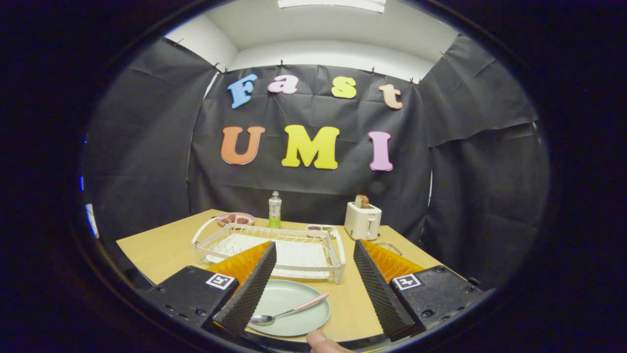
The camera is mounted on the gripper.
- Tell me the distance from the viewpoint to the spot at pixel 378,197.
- 93.6 cm.
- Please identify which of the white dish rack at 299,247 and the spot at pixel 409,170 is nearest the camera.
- The white dish rack at 299,247.
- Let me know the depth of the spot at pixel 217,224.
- 62.1 cm.
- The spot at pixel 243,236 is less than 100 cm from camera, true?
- Yes.
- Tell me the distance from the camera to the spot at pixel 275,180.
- 93.1 cm.
